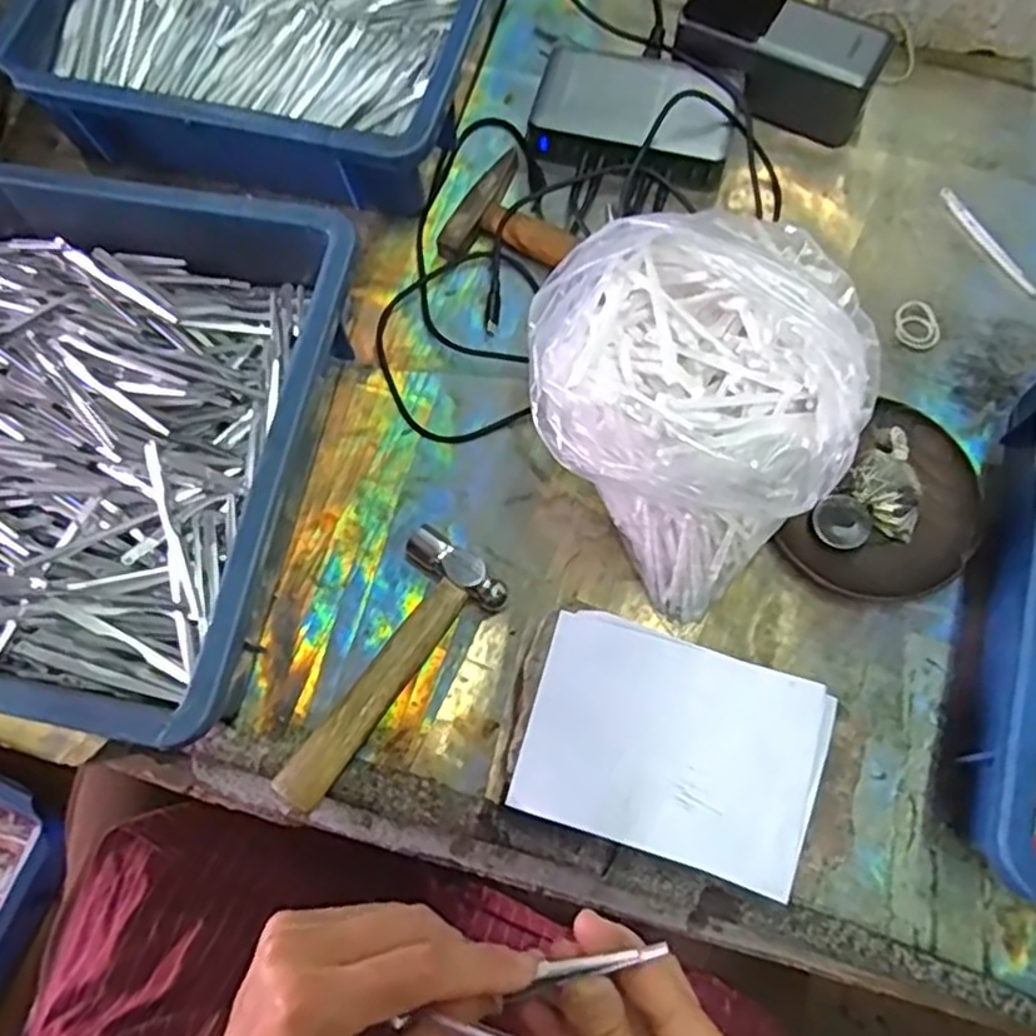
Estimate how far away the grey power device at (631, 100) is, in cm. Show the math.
Edge pixels: (534, 97), (730, 134)
Real span across the line of sight ≈ 13.1 cm
Span in pixels = √((730 − 534)² + (134 − 97)²) = 199 px
Focal length ≈ 790 px
Depth = focal length × real span ÷ span in pixels = 790 × 13.1 ÷ 199 = 52.0 cm
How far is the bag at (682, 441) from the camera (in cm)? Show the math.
Edge pixels: (567, 470), (811, 235)
Real span across the line of sight ≈ 16.7 cm
Span in pixels = √((811 − 567)² + (470 − 235)²) = 339 px
Depth = focal length × real span ÷ span in pixels = 790 × 16.7 ÷ 339 = 38.9 cm
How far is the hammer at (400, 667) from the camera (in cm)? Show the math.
Edge pixels: (459, 546), (306, 815)
Real span across the line of sight ≈ 16.4 cm
Span in pixels = √((459 − 306)² + (815 − 546)²) = 309 px
Depth = focal length × real span ÷ span in pixels = 790 × 16.4 ÷ 309 = 41.9 cm
